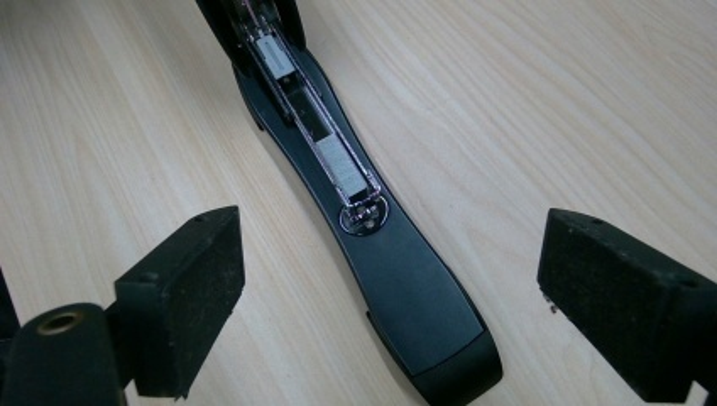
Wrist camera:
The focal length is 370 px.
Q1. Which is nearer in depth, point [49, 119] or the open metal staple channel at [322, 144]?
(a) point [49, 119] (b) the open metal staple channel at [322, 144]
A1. b

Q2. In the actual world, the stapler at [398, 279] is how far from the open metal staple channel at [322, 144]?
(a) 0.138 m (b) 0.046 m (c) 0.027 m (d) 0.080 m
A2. d

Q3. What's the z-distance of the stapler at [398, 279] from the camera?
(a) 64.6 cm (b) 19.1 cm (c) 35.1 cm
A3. b

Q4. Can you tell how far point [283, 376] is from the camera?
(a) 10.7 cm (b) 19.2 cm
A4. b

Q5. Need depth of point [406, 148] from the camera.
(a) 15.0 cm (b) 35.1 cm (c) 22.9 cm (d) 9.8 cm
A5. c

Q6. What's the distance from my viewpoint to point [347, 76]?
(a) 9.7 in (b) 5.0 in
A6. a

